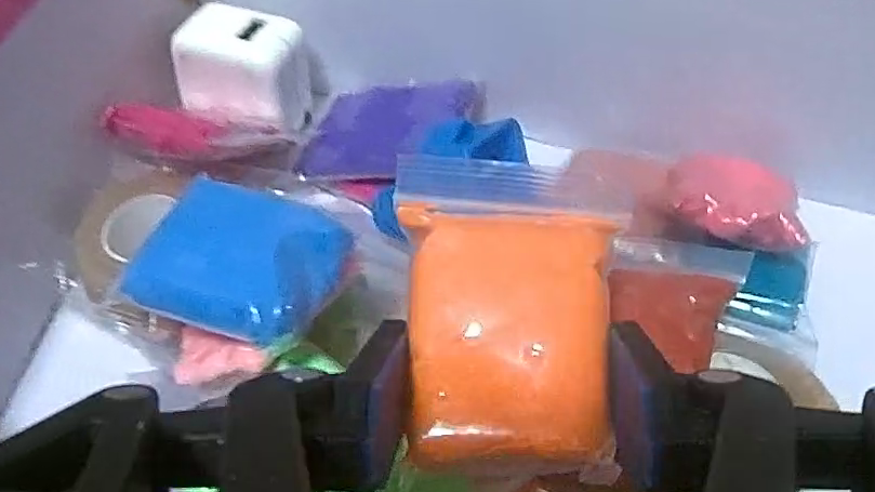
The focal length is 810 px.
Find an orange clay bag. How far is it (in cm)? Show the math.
Location: (511, 298)
Endpoints: (408, 310), (607, 325)
Size in the image = sqrt((607 - 408)^2 + (325 - 310)^2) = 200 px
Actual size: about 3.3 cm
Depth = focal length * actual size / size in the image = 810 * 3.3 / 200 = 13.4 cm
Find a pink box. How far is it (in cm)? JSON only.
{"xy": [612, 21], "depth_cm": 24.3}
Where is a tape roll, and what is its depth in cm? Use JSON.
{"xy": [126, 211], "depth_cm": 23.0}
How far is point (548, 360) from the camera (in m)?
0.128
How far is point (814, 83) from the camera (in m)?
0.239
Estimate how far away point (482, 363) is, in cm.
12.7
